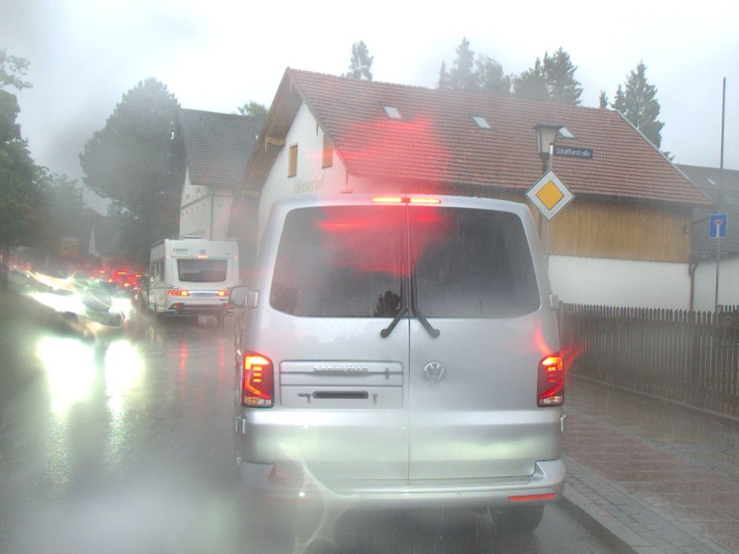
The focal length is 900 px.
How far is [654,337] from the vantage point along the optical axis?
1099 cm

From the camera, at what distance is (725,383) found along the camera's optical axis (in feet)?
30.7

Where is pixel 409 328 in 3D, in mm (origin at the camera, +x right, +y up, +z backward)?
(207, -255, -4696)

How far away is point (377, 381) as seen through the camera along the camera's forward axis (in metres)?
4.70

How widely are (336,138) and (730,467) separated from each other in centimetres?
2607

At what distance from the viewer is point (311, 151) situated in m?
36.3

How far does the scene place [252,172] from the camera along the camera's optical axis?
40839mm

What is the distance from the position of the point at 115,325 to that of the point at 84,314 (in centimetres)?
84

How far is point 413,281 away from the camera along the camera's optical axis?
15.5 feet

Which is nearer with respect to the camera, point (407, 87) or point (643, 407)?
point (643, 407)

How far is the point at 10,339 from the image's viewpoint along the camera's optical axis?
20350 millimetres

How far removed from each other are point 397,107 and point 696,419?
2756 centimetres

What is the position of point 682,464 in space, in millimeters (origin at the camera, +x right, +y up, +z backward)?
(2434, -1393, -6978)

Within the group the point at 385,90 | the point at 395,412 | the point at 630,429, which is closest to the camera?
the point at 395,412

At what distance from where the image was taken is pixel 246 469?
4.54 metres

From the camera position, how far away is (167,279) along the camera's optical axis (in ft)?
89.6

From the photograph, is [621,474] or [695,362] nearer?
[621,474]

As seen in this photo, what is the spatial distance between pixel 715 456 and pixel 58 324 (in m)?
19.2

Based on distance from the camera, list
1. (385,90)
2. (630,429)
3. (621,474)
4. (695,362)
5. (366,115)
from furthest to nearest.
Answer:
(385,90) → (366,115) → (695,362) → (630,429) → (621,474)

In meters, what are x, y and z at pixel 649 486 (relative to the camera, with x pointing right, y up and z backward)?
(1.99, -1.41, -6.36)

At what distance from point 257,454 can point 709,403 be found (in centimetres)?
661

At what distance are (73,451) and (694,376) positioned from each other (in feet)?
21.6

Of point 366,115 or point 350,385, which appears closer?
point 350,385
